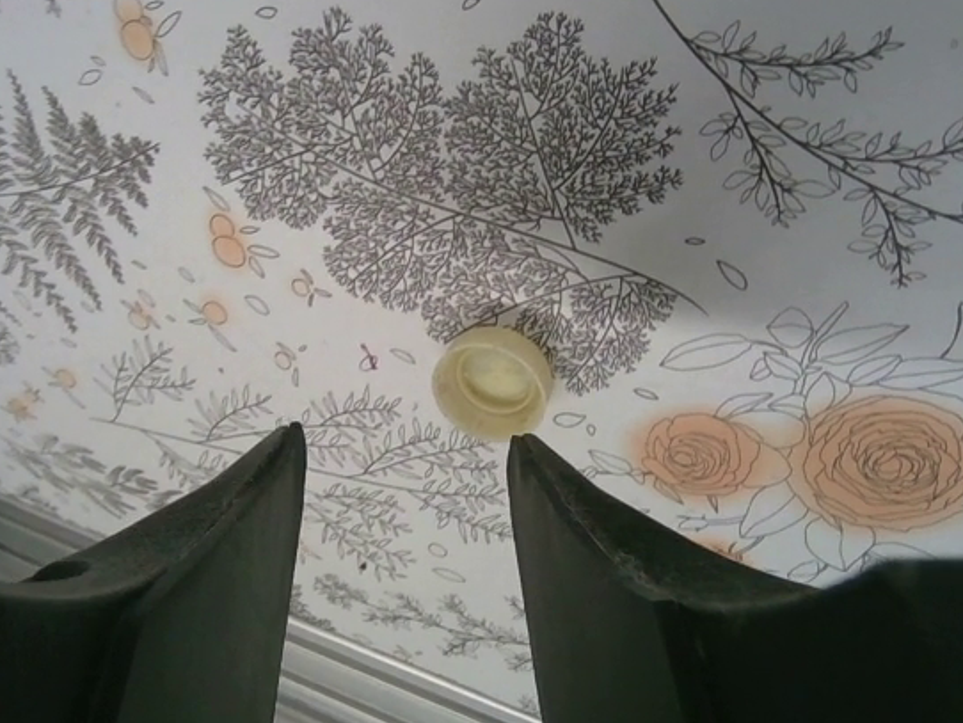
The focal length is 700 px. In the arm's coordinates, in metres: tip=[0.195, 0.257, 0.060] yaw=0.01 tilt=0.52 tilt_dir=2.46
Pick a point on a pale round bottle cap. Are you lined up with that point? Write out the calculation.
Pale round bottle cap: pixel (491, 375)
Spot straight below the gripper: (476, 348)
Gap right in the picture ~ 0.004 m
Gap up in the picture ~ -0.010 m
Picture right, in the arm's axes = (cos(yaw), sin(yaw)) = (cos(0.01), sin(0.01)) = (1.000, 0.010)
Picture up, in the arm's axes = (-sin(yaw), cos(yaw)) = (-0.010, 1.000)
Move = gap right * picture right + gap up * picture up = 0.004 * (1.000, 0.010) + (-0.010) * (-0.010, 1.000) = (0.004, -0.010) m
Goal = tip + move = (0.195, 0.257) + (0.004, -0.010) = (0.199, 0.247) m
Distance to move = sqrt(0.004**2 + (-0.010)**2) = 0.011 m
Lined up (within 0.02 m)? 0.011 < 0.02, so yes
